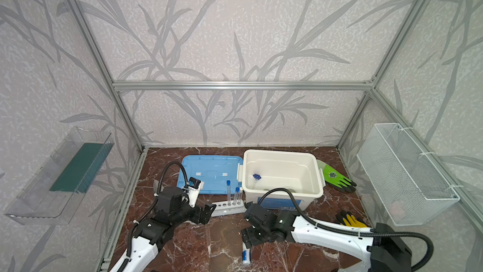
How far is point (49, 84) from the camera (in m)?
0.661
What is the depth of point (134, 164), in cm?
123.1
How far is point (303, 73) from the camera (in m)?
0.957
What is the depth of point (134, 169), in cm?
120.3
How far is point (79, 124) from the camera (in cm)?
79.7
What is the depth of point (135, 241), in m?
0.520
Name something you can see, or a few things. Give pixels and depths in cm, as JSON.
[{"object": "white plastic storage bin", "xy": [261, 171], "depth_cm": 108.7}, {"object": "white test tube rack", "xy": [227, 207], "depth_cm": 94.7}, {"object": "white wire mesh basket", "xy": [408, 196], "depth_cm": 78.4}, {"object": "green black work glove", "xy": [331, 176], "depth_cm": 109.4}, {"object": "green mat in shelf", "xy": [86, 163], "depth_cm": 67.2}, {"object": "yellow black work glove", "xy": [345, 218], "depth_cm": 92.9}]
